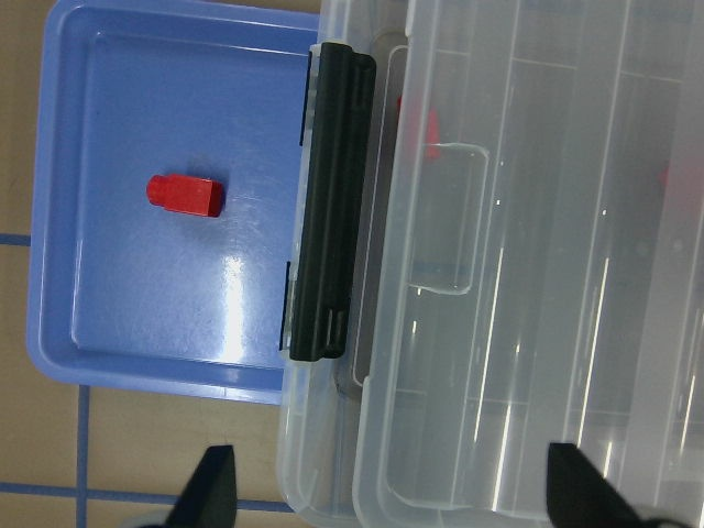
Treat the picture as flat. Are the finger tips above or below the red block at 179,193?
Below
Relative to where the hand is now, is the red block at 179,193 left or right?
Left
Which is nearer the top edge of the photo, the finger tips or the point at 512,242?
The point at 512,242
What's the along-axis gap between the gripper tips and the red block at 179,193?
0.279 m
